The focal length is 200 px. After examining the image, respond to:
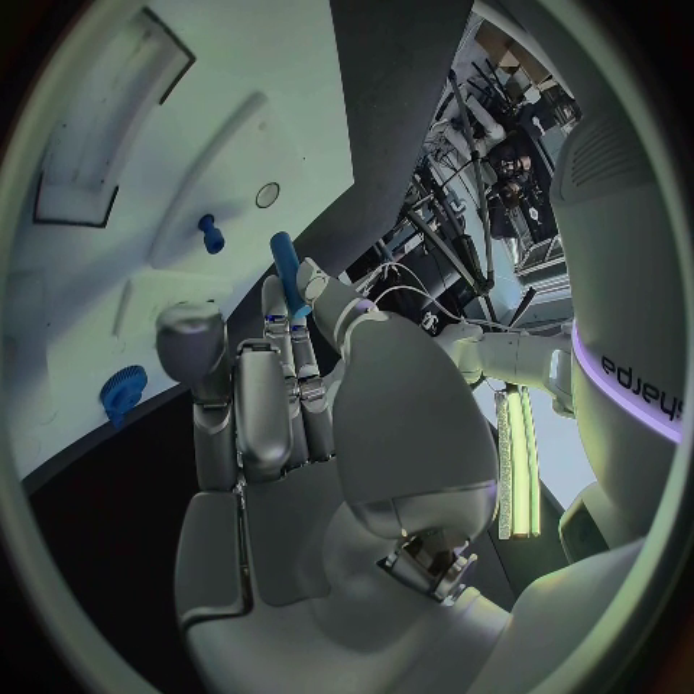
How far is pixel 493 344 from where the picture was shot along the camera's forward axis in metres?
0.356

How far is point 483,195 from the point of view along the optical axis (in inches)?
17.91

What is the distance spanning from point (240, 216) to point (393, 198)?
1.155 ft

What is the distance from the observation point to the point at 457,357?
411 millimetres

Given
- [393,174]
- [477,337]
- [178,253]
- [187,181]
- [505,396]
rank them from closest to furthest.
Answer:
[187,181]
[178,253]
[393,174]
[477,337]
[505,396]

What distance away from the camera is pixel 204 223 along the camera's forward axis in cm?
10.1

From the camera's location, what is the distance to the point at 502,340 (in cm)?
34.3

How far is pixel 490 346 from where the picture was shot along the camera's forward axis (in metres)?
0.361

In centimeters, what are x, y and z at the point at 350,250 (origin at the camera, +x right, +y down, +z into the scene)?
(2.4, -19.6, 48.1)

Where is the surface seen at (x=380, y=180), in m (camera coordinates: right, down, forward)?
(0.062, -0.208, 0.259)

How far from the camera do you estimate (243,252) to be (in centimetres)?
16.9

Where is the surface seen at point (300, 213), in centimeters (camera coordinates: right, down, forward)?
(-4.6, -11.7, 19.2)

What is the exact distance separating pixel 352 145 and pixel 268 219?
103 millimetres

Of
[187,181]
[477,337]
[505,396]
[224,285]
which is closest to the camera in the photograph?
[187,181]

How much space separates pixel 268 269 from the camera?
0.820 feet

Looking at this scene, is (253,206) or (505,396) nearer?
(253,206)

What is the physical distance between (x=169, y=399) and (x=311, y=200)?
0.432 metres

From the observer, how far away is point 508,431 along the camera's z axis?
0.454 m

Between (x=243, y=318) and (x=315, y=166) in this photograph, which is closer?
(x=315, y=166)

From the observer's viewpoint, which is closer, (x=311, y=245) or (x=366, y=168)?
(x=366, y=168)

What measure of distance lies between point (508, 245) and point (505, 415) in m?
3.059

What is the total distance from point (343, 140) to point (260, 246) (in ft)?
0.390
